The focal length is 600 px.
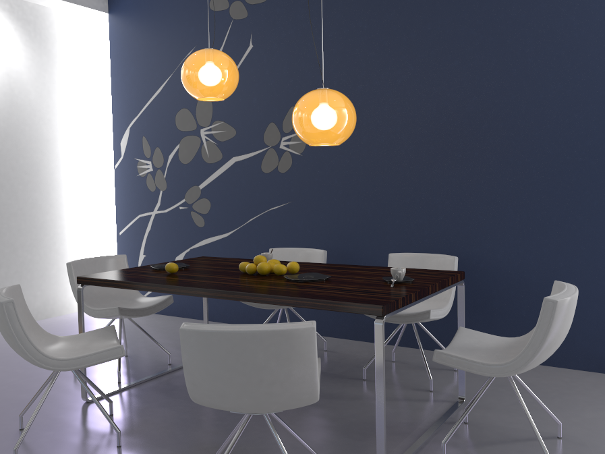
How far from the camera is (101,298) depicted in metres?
4.42

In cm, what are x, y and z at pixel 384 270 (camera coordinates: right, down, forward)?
(49, 26, 360)

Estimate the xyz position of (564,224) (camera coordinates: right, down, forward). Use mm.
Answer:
(1799, -14, 4082)

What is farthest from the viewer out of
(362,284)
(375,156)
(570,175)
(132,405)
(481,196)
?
(375,156)

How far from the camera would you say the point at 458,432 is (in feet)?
10.3

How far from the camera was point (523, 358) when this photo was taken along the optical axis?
2.62 metres

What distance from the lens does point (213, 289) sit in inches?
121

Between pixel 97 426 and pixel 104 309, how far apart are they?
950mm

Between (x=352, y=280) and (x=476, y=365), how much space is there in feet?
2.72

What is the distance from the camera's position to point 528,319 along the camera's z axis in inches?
168

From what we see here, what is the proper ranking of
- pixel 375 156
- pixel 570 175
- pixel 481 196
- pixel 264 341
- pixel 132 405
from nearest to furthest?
1. pixel 264 341
2. pixel 132 405
3. pixel 570 175
4. pixel 481 196
5. pixel 375 156

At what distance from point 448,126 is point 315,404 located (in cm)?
226

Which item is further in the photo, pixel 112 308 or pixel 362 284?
pixel 112 308

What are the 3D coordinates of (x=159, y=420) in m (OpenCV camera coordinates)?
(-0.81, 1.09, 3.41)

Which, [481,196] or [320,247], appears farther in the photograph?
[320,247]

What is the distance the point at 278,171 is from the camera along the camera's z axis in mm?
5344

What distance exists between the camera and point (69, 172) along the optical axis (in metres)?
6.40

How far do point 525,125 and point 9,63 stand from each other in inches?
188

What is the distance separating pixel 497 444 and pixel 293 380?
4.47ft

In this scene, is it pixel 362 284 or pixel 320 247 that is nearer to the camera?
pixel 362 284

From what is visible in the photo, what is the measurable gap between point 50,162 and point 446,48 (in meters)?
4.14

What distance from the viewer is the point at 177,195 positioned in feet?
19.8

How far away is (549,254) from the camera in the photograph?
13.6ft
